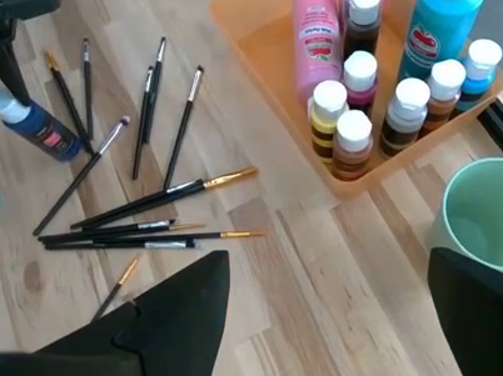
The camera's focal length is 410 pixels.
(1) Would a gripper nudging the white cap at pixel x=360, y=63 straight to the image's closest side edge push it right or left?
Solution: right
(2) Scanning the image from right to left, would you reach the white cap at pixel x=360, y=63 after or before the gripper?
Solution: before
